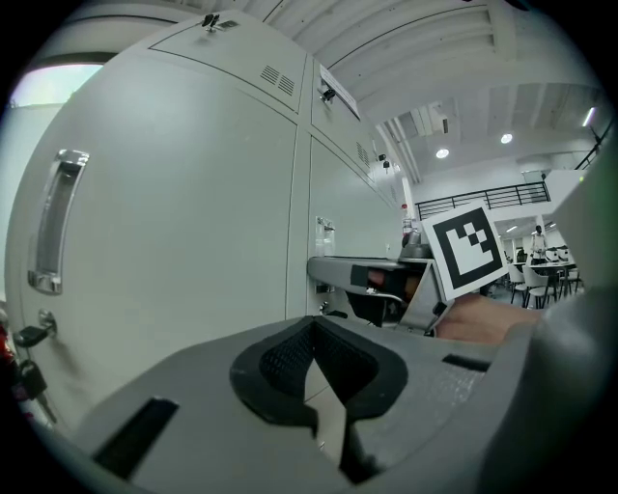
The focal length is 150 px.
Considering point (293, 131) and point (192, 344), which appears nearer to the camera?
point (192, 344)

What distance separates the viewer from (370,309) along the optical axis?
0.175 metres

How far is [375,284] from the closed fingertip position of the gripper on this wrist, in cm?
5.7

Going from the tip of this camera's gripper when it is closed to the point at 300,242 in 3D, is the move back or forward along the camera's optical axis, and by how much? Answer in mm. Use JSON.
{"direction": "forward", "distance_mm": 64}

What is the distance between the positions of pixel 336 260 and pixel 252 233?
8.7 cm

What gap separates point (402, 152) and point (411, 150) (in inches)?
28.86

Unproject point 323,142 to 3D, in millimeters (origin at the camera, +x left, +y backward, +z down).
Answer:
(-25, -234, -191)

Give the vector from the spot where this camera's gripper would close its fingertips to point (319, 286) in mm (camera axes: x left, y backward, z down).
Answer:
(-4, -79, 0)

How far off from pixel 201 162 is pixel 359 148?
15.92 inches

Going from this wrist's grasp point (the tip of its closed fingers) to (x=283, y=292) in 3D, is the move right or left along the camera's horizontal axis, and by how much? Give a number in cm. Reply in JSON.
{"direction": "left", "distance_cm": 3.7}

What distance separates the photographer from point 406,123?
3350 millimetres

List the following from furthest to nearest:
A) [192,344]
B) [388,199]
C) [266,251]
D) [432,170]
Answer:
1. [432,170]
2. [388,199]
3. [266,251]
4. [192,344]

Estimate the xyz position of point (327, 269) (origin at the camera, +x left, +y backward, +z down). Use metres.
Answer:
(-0.018, -0.152, 0.025)

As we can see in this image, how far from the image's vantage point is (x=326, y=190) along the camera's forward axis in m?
0.222

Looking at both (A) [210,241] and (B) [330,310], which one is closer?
(A) [210,241]

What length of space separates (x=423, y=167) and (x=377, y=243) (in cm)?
775.8

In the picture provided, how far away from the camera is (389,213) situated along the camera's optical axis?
1.548 feet

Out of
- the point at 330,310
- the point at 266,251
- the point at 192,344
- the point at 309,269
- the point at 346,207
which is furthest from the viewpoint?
the point at 346,207

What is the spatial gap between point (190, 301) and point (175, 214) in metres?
0.068

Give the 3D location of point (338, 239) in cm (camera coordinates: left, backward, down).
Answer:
(-4.4, -22.9, -1.0)

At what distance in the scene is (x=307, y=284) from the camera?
175mm

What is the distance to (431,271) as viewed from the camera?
0.299 ft

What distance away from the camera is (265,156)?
0.486 feet

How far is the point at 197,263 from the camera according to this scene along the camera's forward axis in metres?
0.097

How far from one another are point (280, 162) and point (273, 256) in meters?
0.115

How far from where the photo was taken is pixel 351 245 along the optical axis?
10.01 inches

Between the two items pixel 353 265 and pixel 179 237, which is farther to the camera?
pixel 353 265
